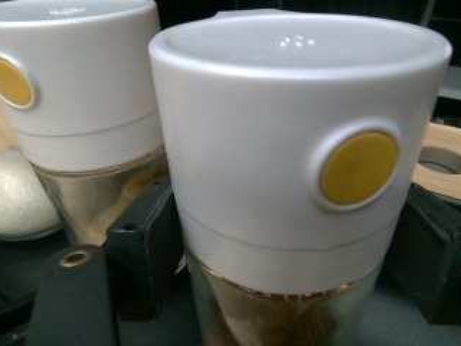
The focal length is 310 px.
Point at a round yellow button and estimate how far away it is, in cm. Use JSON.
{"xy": [357, 167], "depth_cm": 4.6}
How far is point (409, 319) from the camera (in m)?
0.15
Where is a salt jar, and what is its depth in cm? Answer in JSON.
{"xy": [7, 206], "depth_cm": 16.9}
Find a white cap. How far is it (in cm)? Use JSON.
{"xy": [59, 49], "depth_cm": 8.6}
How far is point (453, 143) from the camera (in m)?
0.32
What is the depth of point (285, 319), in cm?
6.8
